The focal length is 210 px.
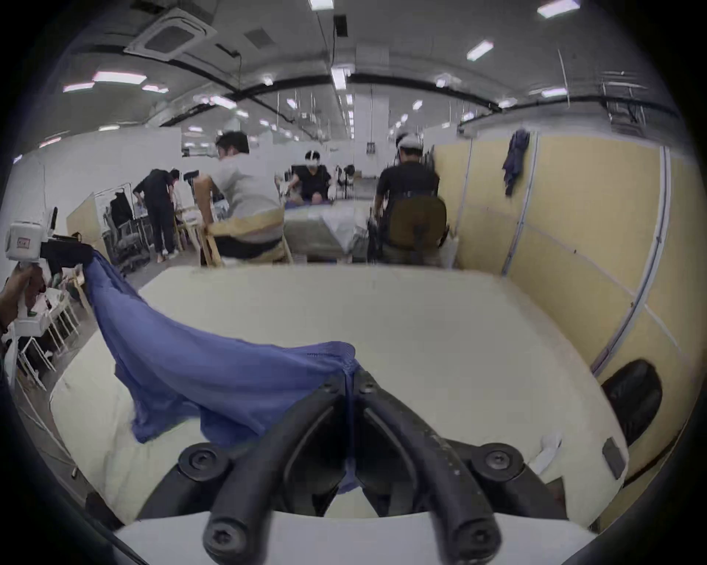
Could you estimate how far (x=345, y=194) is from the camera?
18.748 ft

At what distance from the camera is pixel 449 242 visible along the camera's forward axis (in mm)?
1867

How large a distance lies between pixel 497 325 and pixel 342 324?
52.9 cm

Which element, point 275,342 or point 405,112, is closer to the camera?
point 275,342

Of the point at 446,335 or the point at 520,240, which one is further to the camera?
the point at 520,240

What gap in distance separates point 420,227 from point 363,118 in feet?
18.61

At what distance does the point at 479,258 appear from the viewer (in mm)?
1655

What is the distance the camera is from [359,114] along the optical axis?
4765 millimetres

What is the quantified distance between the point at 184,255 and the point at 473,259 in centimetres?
373.1

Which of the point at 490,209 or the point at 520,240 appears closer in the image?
the point at 520,240

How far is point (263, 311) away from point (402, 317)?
0.46m

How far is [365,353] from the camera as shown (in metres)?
0.53

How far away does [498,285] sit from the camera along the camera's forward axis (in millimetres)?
853

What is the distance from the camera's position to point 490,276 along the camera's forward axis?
0.93 m

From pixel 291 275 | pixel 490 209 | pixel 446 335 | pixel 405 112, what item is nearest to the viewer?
pixel 446 335

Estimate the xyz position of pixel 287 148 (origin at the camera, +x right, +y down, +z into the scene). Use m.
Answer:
(-2.385, -4.864, 6.283)

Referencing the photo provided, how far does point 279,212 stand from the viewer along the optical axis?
45.91 inches

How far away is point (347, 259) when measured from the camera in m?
2.02

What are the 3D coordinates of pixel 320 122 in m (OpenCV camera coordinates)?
(-1.165, -5.560, 5.765)

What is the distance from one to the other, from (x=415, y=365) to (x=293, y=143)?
8073mm

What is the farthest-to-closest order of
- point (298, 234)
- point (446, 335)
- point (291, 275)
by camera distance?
1. point (298, 234)
2. point (291, 275)
3. point (446, 335)

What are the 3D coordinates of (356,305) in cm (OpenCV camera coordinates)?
(1.1, 7.5, 71.3)

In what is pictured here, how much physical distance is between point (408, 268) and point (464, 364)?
1.858 feet
